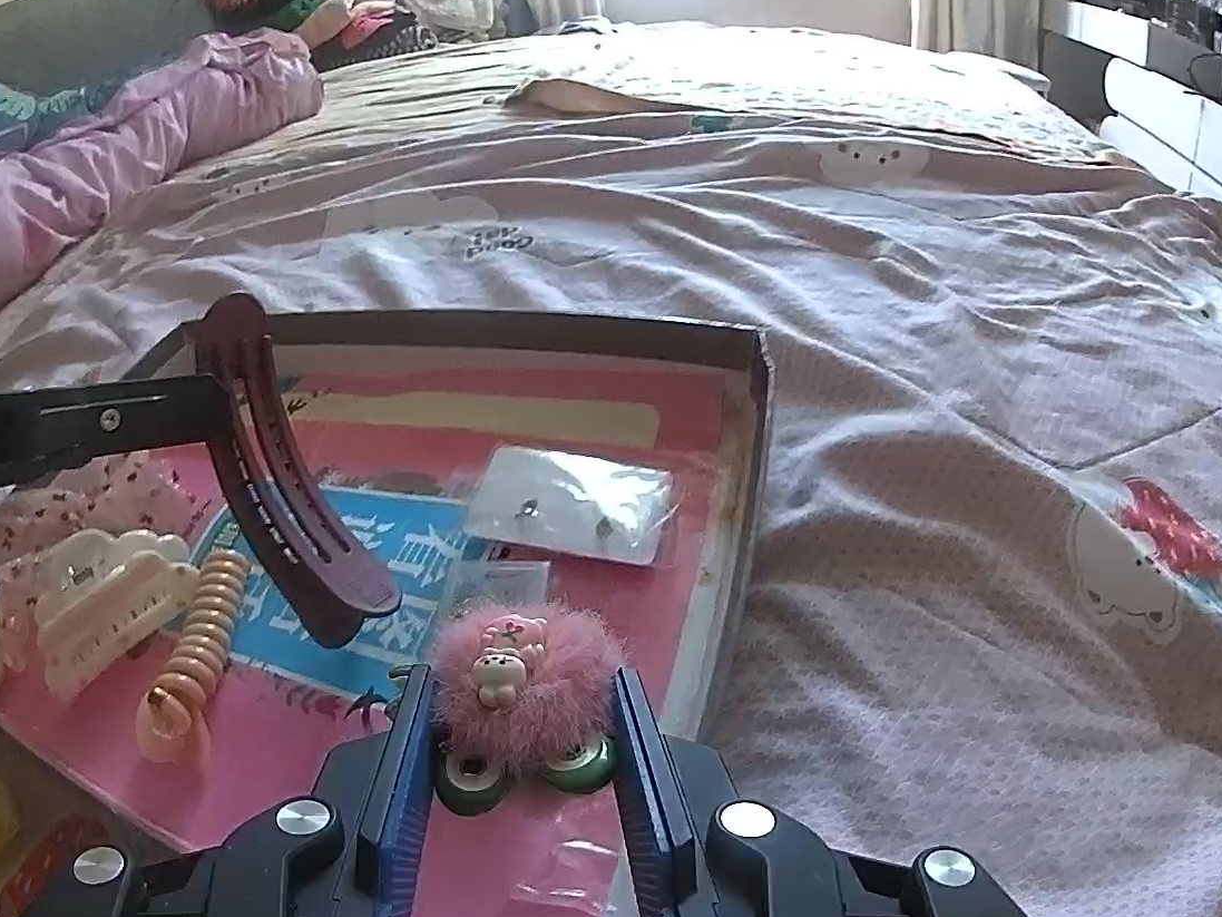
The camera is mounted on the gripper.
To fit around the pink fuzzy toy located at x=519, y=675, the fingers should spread 0.029 meters.
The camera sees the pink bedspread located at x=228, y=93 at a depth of 0.929 meters.
